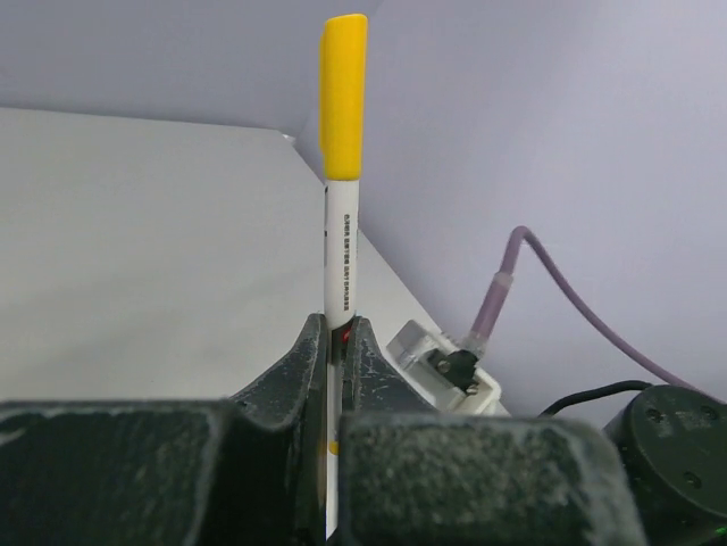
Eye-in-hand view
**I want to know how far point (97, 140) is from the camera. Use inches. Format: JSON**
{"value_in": 22.0}

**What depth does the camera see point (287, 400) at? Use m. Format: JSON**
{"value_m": 0.082}

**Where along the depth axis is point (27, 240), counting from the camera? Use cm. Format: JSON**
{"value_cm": 42.3}

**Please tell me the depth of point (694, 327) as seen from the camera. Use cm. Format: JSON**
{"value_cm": 57.6}

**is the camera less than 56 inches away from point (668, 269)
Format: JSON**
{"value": true}

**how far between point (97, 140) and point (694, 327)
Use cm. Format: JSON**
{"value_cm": 80.8}

